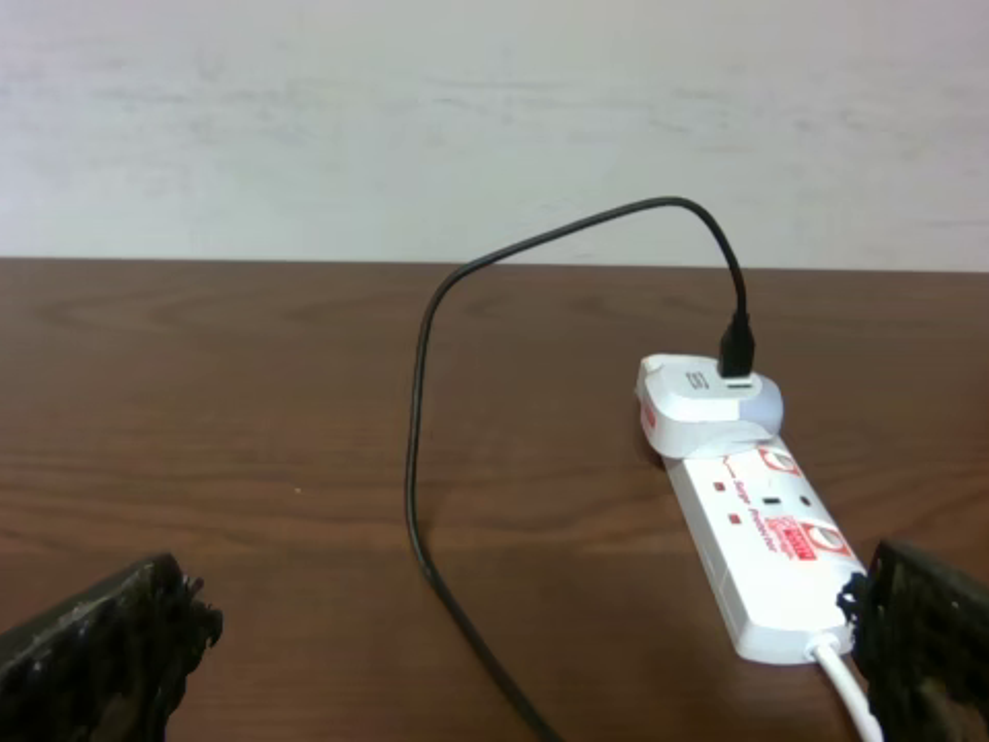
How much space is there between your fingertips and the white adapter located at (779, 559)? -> Approximately 22.9cm
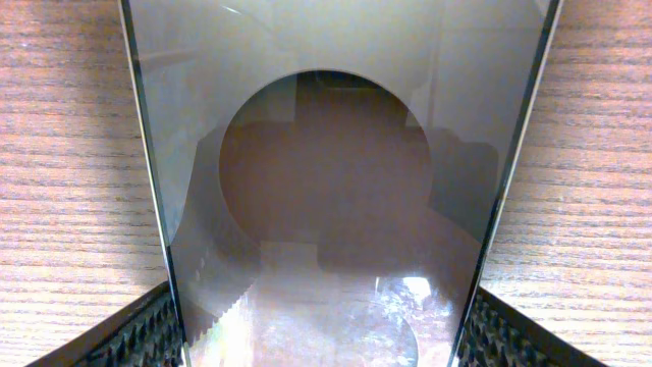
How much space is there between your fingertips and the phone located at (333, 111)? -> Approximately 5.6cm
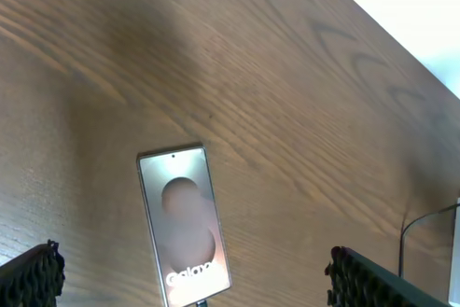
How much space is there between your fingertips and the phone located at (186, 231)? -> Approximately 23.3cm
